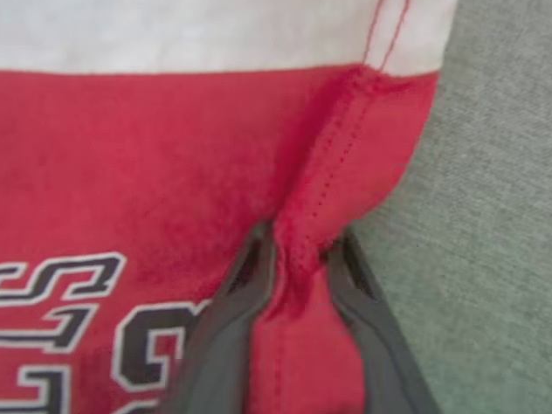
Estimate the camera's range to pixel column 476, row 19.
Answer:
108 mm
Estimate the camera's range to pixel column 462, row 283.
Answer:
100 mm
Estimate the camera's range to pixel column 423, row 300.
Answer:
100 mm
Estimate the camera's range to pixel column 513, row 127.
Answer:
104 mm
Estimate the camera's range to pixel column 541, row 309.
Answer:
101 mm
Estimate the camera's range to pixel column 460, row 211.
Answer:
102 mm
